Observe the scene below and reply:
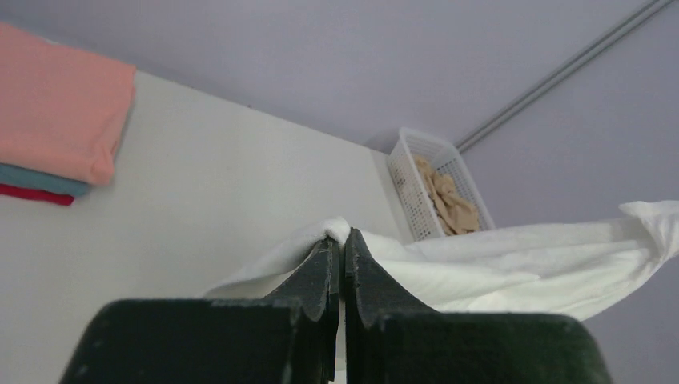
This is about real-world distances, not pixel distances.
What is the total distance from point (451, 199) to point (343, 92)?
1.390 feet

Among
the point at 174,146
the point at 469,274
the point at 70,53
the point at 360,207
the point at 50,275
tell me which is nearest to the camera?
the point at 469,274

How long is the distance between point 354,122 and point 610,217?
62.4 cm

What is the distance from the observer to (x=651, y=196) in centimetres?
70.1

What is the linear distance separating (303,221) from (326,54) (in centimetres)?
34.3

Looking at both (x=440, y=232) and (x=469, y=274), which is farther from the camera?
(x=440, y=232)

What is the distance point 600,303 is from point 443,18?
2.036ft

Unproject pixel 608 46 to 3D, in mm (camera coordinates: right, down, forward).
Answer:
(617, -351, 801)

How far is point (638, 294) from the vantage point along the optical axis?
69.1cm

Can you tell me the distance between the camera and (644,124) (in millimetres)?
728

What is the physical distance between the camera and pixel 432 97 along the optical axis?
2.872ft

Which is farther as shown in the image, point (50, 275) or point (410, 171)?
point (410, 171)

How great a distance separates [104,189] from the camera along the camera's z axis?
0.49 metres

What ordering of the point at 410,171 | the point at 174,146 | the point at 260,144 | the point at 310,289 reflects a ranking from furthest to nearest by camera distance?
the point at 410,171 > the point at 260,144 > the point at 174,146 > the point at 310,289

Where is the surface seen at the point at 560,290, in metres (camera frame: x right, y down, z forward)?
(0.142, 0.063, 0.227)

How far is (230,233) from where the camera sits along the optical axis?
580mm

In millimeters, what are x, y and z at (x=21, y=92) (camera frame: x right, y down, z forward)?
(-402, -128, 424)

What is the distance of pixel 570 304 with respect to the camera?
23.4cm

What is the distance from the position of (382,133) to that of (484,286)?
790 millimetres

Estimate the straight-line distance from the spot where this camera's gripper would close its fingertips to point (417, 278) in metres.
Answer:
0.06

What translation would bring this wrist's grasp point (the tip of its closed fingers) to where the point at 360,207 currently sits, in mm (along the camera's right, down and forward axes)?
(37, 11, 667)

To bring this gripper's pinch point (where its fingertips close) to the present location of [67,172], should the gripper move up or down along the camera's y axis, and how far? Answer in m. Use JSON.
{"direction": "up", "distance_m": 0.046}

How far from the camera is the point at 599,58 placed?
2.683 ft

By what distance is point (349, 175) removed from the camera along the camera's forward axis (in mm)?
851

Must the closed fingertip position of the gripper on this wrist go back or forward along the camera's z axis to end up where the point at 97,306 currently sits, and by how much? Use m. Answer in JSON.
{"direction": "forward", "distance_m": 0.271}

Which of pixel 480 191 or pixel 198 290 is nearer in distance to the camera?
pixel 198 290

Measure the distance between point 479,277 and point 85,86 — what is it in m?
0.56
